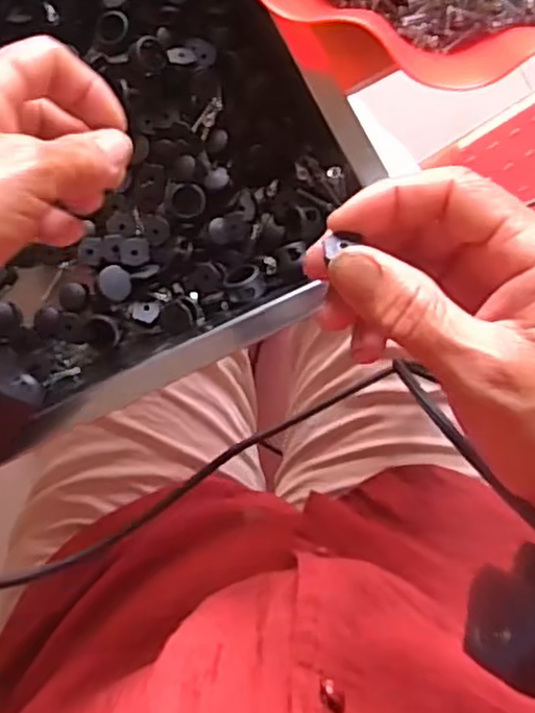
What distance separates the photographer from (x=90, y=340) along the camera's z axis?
337 mm

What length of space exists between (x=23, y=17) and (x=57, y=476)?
29.8 cm

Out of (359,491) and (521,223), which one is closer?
(521,223)

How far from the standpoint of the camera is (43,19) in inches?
12.67

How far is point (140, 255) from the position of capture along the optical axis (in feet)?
1.08

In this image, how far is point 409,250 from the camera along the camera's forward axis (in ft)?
0.86

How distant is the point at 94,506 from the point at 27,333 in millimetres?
173

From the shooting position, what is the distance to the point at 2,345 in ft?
1.11

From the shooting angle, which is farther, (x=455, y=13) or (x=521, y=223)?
(x=455, y=13)

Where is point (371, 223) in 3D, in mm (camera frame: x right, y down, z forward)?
(35, -46, 242)

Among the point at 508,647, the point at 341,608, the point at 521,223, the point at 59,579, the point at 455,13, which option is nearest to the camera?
the point at 521,223

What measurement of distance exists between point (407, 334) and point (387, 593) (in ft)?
0.63

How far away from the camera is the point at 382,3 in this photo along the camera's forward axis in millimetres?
317

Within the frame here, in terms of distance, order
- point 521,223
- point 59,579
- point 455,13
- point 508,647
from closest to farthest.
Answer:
point 521,223, point 508,647, point 455,13, point 59,579

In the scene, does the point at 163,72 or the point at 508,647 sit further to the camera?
the point at 163,72

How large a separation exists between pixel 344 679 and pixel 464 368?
0.16m

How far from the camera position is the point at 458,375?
223 millimetres

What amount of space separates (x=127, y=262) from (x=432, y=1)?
0.18 meters

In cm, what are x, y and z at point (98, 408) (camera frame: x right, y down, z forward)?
(-7.1, 2.0, 30.7)

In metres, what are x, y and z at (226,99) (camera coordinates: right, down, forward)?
(-0.019, -0.121, 0.326)

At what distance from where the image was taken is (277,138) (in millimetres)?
324

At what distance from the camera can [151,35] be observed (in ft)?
1.05

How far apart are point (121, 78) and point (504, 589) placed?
0.26 meters
